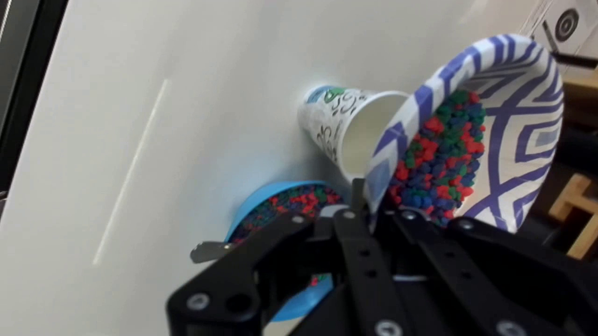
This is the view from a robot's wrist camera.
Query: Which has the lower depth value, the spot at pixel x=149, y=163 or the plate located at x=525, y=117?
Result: plate located at x=525, y=117
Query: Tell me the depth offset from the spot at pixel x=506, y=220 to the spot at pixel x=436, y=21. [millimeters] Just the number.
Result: 199
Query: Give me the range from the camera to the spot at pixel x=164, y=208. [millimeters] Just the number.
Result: 357
